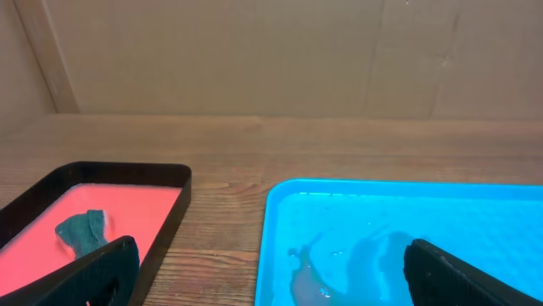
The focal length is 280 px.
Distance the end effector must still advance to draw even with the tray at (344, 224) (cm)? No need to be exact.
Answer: 19 centimeters ahead.
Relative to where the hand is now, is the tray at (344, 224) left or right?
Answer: Right for the tray at (344, 224).
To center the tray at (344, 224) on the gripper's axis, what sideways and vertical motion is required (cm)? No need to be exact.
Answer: Move the gripper 9 centimeters to the right and 15 centimeters down.
